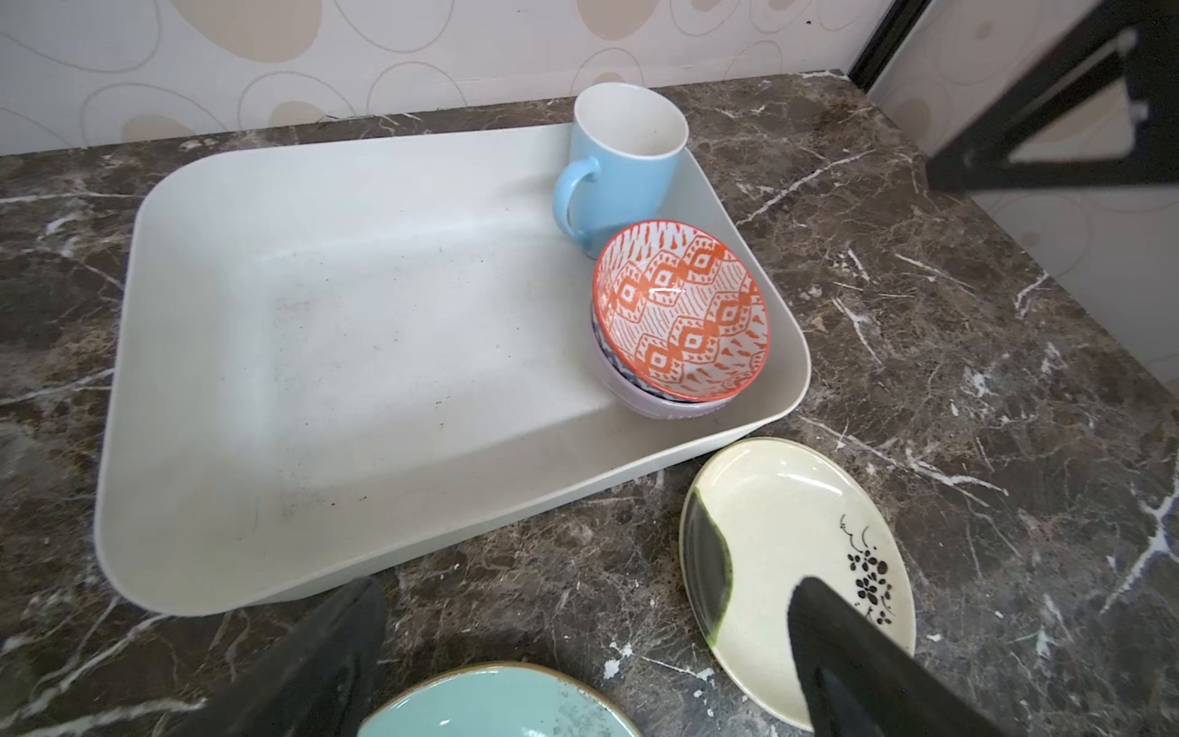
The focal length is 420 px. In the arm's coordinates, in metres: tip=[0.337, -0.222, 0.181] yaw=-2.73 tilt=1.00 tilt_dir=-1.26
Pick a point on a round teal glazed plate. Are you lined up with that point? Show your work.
Round teal glazed plate: at (489, 699)
Spot straight below the gripper: (536, 620)
Error right in the picture ~ -0.023 m
Error up in the picture ~ -0.033 m
Picture right, in the arm's axes = (cos(yaw), sin(yaw)) = (cos(-2.73), sin(-2.73)) = (-0.916, -0.400)
Picture up, in the arm's axes = (-sin(yaw), cos(yaw)) = (0.400, -0.916)
Move = error right * picture right + error up * picture up = -0.023 * (-0.916, -0.400) + (-0.033) * (0.400, -0.916) = (0.008, 0.039) m
New position = tip + move = (0.337, -0.222) + (0.008, 0.039) = (0.345, -0.183) m
Length of the move = sqrt(0.008**2 + 0.039**2) = 0.040 m
Lined up (within 0.02 m)? 0.040 >= 0.02, so no
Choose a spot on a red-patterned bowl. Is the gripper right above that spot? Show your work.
Red-patterned bowl: at (677, 295)
Spot straight below the gripper: (536, 620)
Error right in the picture ~ 0.089 m
Error up in the picture ~ 0.191 m
Picture right, in the arm's axes = (cos(yaw), sin(yaw)) = (cos(-2.73), sin(-2.73)) = (-0.916, -0.400)
Picture up, in the arm's axes = (-sin(yaw), cos(yaw)) = (0.400, -0.916)
Move = error right * picture right + error up * picture up = 0.089 * (-0.916, -0.400) + 0.191 * (0.400, -0.916) = (-0.005, -0.211) m
New position = tip + move = (0.337, -0.222) + (-0.005, -0.211) = (0.332, -0.433) m
Length of the move = sqrt((-0.005)**2 + (-0.211)**2) = 0.211 m
Lined up (within 0.02 m)? 0.211 >= 0.02, so no
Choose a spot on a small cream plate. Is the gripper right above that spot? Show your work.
Small cream plate: at (780, 520)
Spot straight below the gripper: (536, 620)
Error right in the picture ~ 0.160 m
Error up in the picture ~ 0.054 m
Picture right, in the arm's axes = (cos(yaw), sin(yaw)) = (cos(-2.73), sin(-2.73)) = (-0.916, -0.400)
Picture up, in the arm's axes = (-sin(yaw), cos(yaw)) = (0.400, -0.916)
Move = error right * picture right + error up * picture up = 0.160 * (-0.916, -0.400) + 0.054 * (0.400, -0.916) = (-0.125, -0.113) m
New position = tip + move = (0.337, -0.222) + (-0.125, -0.113) = (0.212, -0.335) m
Length of the move = sqrt((-0.125)**2 + (-0.113)**2) = 0.169 m
Lined up (within 0.02 m)? 0.169 >= 0.02, so no
